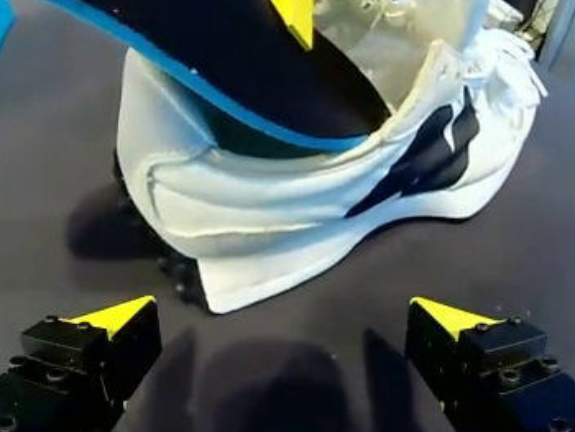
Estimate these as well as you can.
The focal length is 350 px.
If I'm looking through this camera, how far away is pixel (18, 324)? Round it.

approximately 16 cm

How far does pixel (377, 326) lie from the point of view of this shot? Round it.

approximately 17 cm

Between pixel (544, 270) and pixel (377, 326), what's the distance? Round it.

approximately 12 cm

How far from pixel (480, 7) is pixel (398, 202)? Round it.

approximately 11 cm

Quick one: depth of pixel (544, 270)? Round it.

approximately 18 cm

